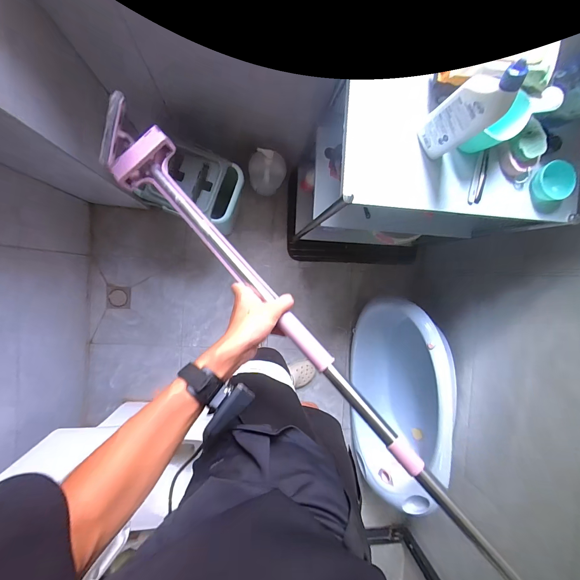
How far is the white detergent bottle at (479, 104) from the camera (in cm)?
56.7
